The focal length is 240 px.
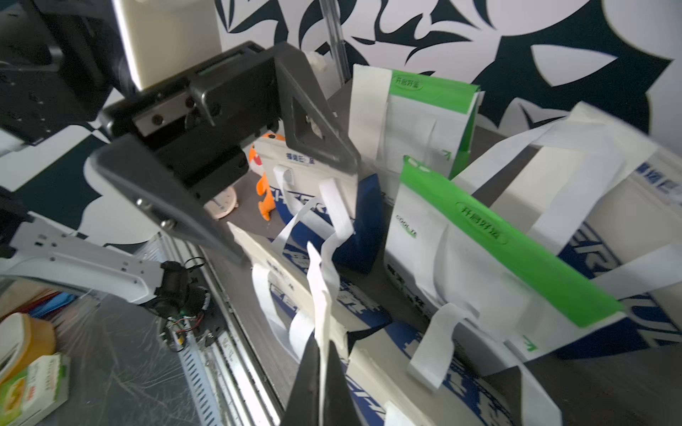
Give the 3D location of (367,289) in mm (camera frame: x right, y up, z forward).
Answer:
(78, -138, 474)

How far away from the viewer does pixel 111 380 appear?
0.540 m

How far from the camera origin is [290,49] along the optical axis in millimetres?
152

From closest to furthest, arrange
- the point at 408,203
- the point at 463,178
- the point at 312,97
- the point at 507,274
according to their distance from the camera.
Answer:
the point at 312,97, the point at 507,274, the point at 463,178, the point at 408,203

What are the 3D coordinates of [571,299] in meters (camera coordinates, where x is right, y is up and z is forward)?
(0.183, -0.059, 0.178)

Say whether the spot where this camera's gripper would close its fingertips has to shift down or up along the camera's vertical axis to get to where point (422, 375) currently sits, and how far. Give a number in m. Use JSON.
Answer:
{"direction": "down", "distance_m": 0.072}

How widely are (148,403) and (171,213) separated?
1.969ft

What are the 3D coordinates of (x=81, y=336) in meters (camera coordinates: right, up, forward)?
(-0.650, -0.301, 0.628)

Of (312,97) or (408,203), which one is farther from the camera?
(408,203)

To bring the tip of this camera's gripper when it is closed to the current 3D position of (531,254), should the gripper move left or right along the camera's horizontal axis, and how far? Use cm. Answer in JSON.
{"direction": "right", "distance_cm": 16.5}

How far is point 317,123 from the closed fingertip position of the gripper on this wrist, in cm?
11.7

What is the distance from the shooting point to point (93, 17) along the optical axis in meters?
0.149

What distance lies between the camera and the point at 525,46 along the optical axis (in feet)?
1.442

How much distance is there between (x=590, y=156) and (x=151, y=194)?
338 millimetres

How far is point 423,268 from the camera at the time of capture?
11.38 inches

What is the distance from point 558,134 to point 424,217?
0.147 meters

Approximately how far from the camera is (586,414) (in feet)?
1.026

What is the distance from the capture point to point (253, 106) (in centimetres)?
16.2

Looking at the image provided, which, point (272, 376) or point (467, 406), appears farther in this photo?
point (272, 376)

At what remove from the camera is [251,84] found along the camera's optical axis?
5.82 inches

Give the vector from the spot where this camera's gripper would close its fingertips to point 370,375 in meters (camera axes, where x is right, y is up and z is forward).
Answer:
(0.033, -0.070, 0.096)

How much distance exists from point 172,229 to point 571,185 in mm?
335

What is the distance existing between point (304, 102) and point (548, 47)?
0.525 meters

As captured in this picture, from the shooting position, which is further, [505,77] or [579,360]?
[505,77]

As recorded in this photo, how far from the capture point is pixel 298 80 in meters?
0.147

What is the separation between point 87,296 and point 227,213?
0.471m

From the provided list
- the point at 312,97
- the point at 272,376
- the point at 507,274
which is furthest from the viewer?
the point at 272,376
